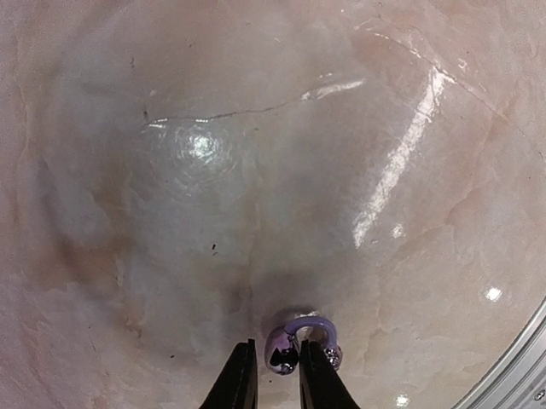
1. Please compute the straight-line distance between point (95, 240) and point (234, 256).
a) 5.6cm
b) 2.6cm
a)
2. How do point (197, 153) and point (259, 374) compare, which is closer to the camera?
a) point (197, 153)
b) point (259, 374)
a)
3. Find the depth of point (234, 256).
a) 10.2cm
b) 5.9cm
a)
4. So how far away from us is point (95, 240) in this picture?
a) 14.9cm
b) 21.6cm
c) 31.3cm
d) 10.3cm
d)
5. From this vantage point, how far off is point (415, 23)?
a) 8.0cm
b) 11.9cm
a)
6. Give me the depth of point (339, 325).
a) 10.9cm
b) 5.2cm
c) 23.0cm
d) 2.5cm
a)
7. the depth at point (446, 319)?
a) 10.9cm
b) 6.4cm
a)
